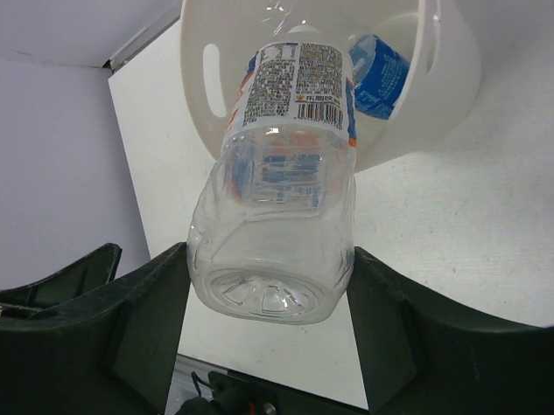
camera-to-blue-label bottle located at (381, 76) distance:
31.6 cm
camera-to-pixel (24, 360) distance:
5.0 cm
camera-to-bin located at (452, 77) distance:
23.7 cm
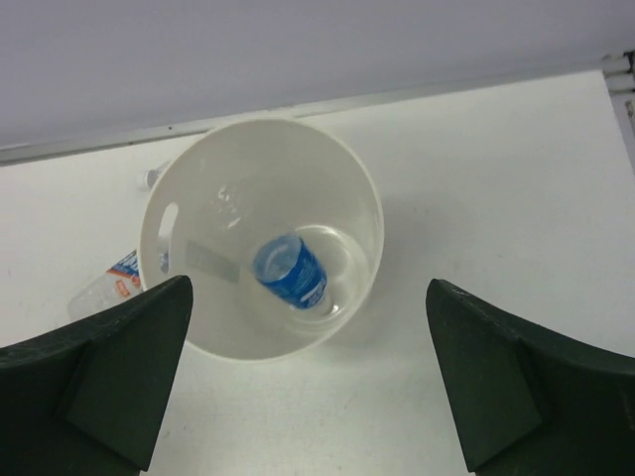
camera-to-white table located at (496, 178) distance:
51.0 cm
camera-to-blue label located at (293, 272) distance:
41.0 cm
camera-to-pixel (290, 286) distance:
41.6 cm
